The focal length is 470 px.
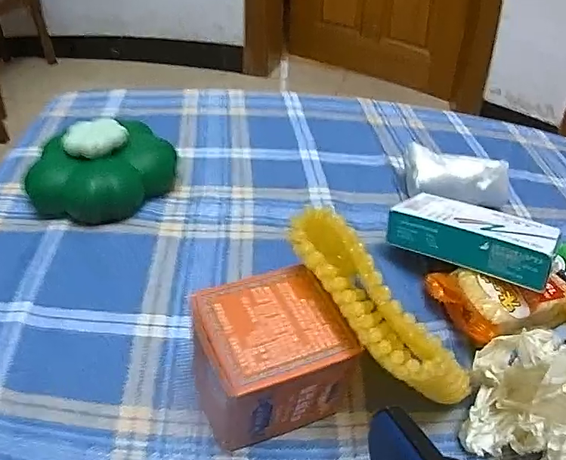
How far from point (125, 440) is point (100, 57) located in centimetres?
221.4

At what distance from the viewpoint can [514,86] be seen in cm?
160.6

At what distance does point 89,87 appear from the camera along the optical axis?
1771mm

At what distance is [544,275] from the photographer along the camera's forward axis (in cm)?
19.3

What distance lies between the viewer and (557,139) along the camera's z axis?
16.62 inches

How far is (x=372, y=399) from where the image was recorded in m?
0.182

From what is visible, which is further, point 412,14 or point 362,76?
point 362,76

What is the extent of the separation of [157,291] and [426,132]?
271 mm

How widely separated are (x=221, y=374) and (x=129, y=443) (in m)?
0.055

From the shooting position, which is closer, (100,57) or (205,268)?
(205,268)

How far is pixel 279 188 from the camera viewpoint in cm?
29.1

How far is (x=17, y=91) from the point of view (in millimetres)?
1746

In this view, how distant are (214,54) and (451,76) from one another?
3.342 feet

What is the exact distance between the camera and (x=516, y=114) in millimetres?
1668

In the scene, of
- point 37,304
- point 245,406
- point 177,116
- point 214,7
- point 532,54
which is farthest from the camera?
point 214,7

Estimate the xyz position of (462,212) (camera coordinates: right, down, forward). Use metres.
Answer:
(0.097, -0.011, 0.238)

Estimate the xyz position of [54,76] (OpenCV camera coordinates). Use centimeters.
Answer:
(-101.4, -73.5, 187.5)

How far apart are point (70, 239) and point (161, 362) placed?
0.320 ft

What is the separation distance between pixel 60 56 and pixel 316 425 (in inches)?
93.13

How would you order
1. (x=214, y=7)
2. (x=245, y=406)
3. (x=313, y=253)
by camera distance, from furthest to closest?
(x=214, y=7) → (x=313, y=253) → (x=245, y=406)

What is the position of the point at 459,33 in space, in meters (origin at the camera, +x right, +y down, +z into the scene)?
(0.770, -0.810, 1.724)

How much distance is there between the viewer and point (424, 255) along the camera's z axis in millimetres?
255

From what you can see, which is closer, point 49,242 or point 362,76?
point 49,242
